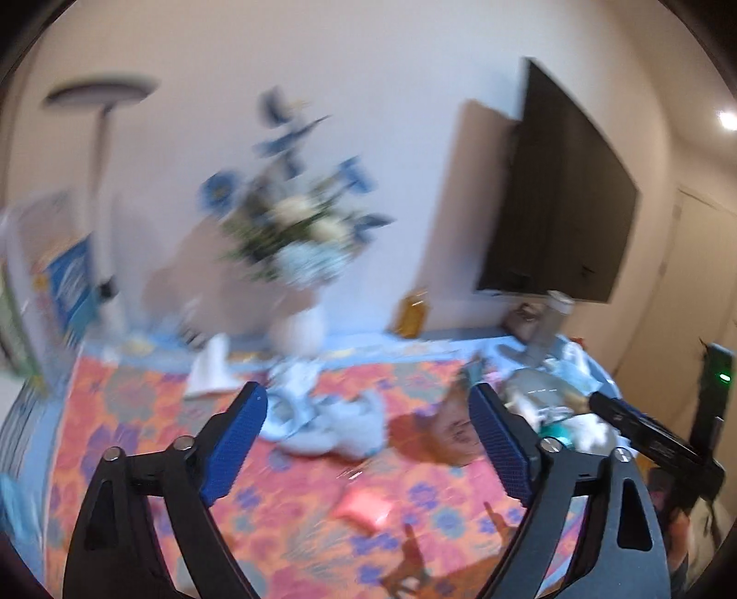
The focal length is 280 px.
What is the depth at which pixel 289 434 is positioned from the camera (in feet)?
1.081

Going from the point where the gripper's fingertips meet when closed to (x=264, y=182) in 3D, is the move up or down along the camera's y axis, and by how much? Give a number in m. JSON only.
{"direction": "up", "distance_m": 0.235}

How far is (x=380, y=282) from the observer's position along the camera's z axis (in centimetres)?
59.1

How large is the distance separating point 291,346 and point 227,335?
0.179 meters

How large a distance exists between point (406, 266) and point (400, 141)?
0.854ft

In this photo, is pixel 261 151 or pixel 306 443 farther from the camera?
pixel 261 151

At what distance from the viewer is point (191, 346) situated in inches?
17.45

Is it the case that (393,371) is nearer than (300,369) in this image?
No

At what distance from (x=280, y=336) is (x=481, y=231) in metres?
0.503

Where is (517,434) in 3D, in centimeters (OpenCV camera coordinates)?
(4.7, 3.9, 7.2)

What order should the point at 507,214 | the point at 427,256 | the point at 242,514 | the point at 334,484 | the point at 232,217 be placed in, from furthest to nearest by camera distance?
the point at 427,256 > the point at 507,214 > the point at 232,217 > the point at 334,484 > the point at 242,514

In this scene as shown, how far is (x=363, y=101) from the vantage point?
390 mm

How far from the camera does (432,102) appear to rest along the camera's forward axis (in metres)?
0.426

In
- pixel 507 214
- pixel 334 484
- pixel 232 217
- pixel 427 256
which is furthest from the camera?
pixel 427 256

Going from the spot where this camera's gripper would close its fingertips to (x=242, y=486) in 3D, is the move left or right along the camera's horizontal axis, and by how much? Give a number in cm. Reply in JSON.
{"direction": "left", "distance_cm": 14.2}

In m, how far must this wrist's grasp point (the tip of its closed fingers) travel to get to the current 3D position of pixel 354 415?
0.241

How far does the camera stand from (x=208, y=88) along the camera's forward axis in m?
0.290

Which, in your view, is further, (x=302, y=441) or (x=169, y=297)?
(x=169, y=297)

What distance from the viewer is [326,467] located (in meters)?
0.314

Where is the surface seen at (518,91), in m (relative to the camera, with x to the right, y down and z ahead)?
(0.365, -0.515, 0.454)

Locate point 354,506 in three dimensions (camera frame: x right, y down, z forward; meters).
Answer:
(-0.012, 0.220, 0.257)

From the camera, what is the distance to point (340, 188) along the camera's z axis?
16.71 inches

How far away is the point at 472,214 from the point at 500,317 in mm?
370

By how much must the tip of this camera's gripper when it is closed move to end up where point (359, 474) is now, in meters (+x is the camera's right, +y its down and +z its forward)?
(-0.008, 0.177, 0.185)

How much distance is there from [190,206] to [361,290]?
0.370 meters

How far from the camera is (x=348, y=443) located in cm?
30.4

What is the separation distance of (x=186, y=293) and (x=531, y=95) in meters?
0.803
